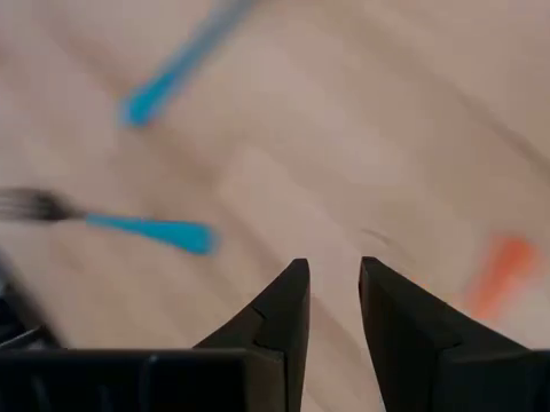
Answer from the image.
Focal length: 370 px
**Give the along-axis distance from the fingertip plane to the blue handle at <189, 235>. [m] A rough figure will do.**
0.12 m

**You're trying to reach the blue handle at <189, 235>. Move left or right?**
left

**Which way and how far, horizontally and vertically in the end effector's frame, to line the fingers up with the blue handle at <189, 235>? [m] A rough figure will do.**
left 0.08 m / down 0.05 m

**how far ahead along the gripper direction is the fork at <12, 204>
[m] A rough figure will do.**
0.19 m

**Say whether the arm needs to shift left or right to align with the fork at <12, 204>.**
left

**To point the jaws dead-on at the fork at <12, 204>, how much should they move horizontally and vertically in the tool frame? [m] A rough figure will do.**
left 0.25 m / down 0.05 m

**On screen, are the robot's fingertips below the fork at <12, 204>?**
yes

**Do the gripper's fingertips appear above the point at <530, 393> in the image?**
yes

